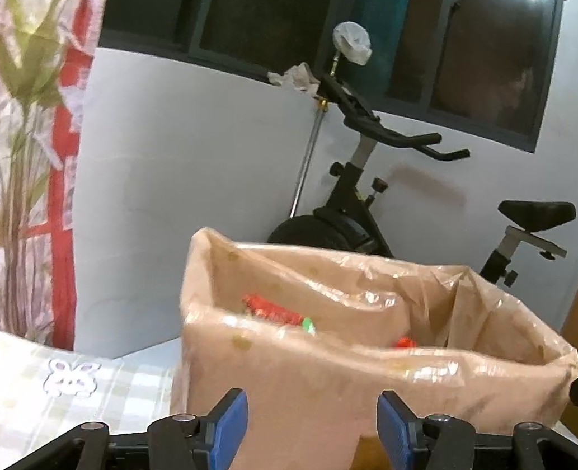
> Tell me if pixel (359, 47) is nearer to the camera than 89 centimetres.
No.
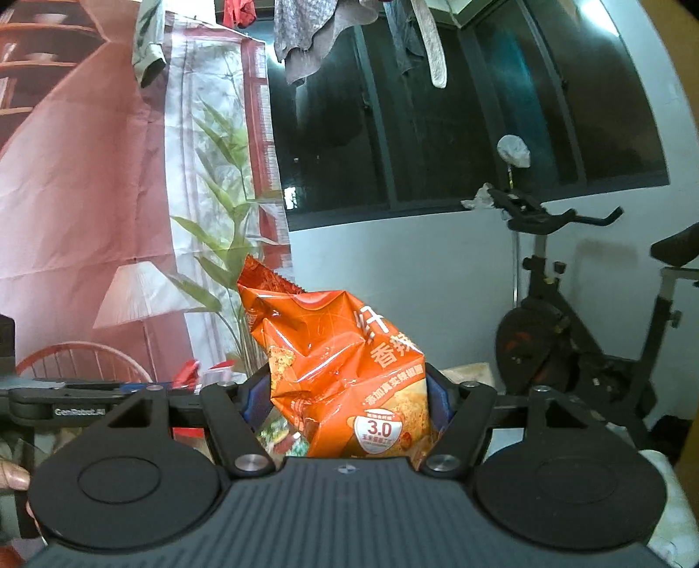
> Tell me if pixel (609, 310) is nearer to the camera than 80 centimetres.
No.
